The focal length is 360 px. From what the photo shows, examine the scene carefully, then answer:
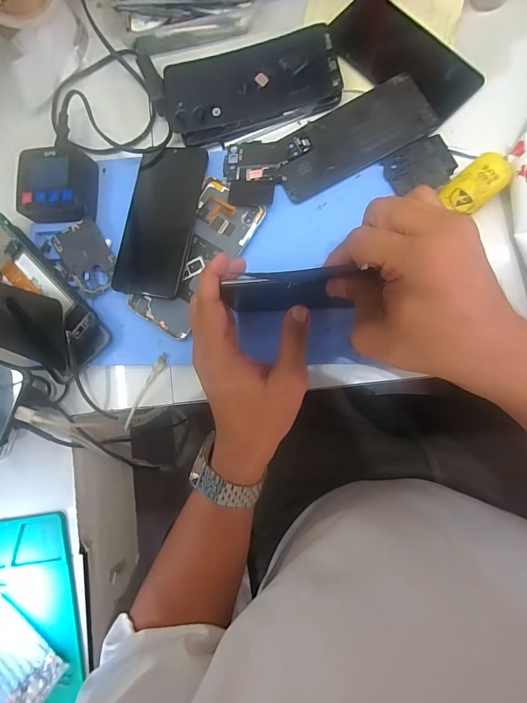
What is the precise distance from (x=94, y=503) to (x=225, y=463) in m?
0.192

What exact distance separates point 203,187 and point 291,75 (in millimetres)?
141

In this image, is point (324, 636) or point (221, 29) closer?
point (324, 636)

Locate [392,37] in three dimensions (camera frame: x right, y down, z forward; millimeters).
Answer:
(152, -370, 416)

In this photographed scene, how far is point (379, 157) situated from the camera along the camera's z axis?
0.345 meters

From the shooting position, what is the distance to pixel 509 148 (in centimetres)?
34.0

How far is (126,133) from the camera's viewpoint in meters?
0.399

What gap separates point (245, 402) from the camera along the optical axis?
26.2 centimetres

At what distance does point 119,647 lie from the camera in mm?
304

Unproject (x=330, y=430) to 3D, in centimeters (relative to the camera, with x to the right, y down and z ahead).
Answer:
(9.5, 11.2, 51.0)

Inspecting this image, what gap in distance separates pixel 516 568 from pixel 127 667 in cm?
29.6

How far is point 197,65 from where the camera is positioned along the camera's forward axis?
1.205ft

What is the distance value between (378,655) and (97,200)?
44.7 centimetres

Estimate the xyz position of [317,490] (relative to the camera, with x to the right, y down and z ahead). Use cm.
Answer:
(7.4, 18.8, 48.9)

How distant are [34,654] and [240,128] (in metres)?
0.549

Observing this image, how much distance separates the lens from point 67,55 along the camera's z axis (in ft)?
1.313

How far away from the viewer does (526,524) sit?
1.020 feet

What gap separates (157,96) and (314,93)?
6.39 inches

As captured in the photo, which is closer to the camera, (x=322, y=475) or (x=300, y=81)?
(x=300, y=81)

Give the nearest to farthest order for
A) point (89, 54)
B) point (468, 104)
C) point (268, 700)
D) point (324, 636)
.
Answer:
point (268, 700) < point (324, 636) < point (468, 104) < point (89, 54)

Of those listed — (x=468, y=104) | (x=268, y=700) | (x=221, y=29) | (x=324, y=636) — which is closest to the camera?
(x=268, y=700)

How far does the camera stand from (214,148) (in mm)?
372

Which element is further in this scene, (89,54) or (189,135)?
(89,54)
